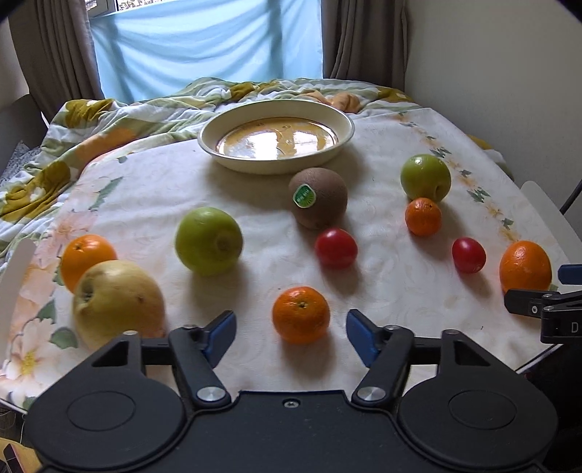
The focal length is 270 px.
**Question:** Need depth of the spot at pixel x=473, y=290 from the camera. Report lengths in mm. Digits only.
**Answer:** 188

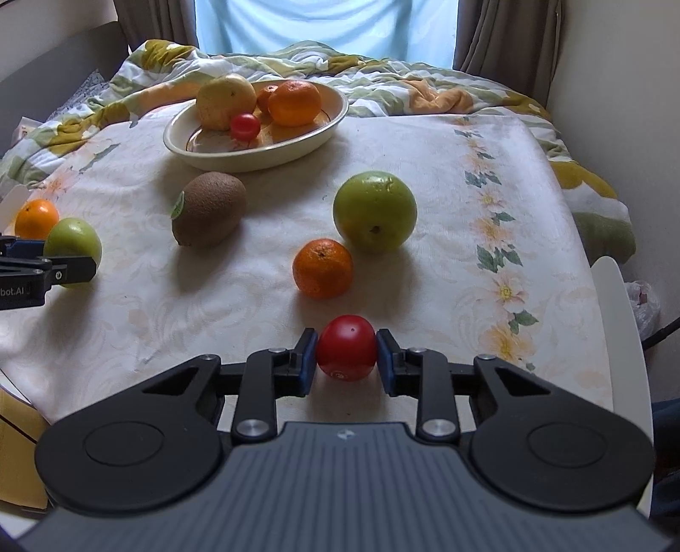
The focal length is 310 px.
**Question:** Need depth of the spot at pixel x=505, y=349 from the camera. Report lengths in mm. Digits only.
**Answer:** 163

